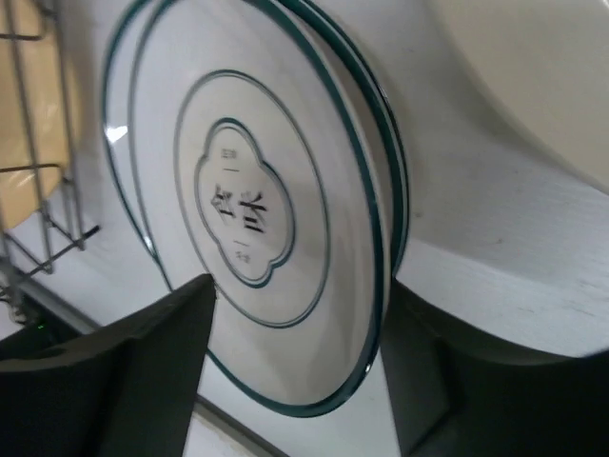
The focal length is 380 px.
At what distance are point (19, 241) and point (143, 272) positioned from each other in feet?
0.716

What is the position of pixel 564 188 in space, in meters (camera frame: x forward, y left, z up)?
(0.121, -0.084, 0.014)

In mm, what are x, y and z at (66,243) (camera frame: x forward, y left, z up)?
(340, 219, -11)

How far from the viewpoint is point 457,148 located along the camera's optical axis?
0.436 ft

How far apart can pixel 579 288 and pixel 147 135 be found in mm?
206

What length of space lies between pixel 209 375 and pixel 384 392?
0.160m

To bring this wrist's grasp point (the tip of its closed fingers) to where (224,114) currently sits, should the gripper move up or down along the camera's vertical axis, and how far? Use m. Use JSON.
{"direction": "up", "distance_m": 0.070}

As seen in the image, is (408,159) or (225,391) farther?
(225,391)

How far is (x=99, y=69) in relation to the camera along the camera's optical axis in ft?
0.706

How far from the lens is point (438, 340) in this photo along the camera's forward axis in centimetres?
7.9

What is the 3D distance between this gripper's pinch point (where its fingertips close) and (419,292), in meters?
0.058

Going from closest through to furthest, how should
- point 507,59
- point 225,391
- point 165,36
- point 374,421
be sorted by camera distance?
1. point 507,59
2. point 165,36
3. point 374,421
4. point 225,391

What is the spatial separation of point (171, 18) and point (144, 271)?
19.0 cm

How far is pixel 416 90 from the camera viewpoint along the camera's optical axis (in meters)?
0.132

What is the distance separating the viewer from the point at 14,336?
1.489ft

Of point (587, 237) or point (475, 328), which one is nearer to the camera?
point (475, 328)

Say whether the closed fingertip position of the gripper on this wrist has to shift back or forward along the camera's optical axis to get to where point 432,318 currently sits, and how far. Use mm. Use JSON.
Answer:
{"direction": "back", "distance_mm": 56}

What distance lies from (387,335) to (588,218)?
7.6 cm

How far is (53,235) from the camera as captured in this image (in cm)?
34.7

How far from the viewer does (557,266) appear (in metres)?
0.132

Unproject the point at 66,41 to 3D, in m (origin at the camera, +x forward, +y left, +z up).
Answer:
(0.219, 0.142, 0.112)

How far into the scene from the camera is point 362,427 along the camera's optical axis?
230 millimetres

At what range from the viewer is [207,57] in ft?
0.508

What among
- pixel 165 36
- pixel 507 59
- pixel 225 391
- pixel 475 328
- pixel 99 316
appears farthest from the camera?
pixel 99 316

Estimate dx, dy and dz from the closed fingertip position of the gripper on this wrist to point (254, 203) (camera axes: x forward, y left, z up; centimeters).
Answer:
(3.5, 2.0, 3.3)

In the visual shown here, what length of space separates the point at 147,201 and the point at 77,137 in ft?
0.290

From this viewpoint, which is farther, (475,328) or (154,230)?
(154,230)
